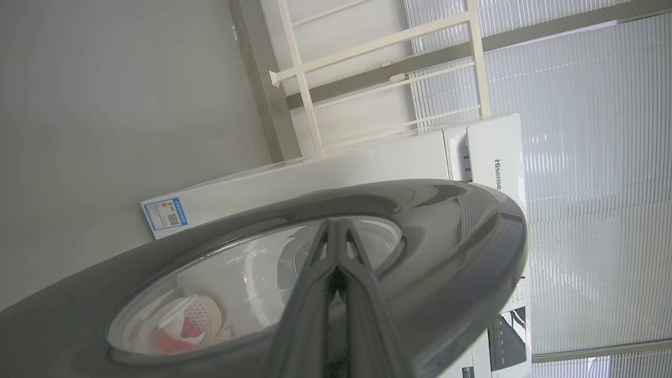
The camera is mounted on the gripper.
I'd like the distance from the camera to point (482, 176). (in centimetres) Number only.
44.4

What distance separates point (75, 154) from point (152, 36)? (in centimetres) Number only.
43.5

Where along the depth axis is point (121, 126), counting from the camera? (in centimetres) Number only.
60.0

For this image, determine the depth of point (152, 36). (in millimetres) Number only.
721

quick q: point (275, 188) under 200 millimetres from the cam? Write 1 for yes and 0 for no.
0

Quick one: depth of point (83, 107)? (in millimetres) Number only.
521

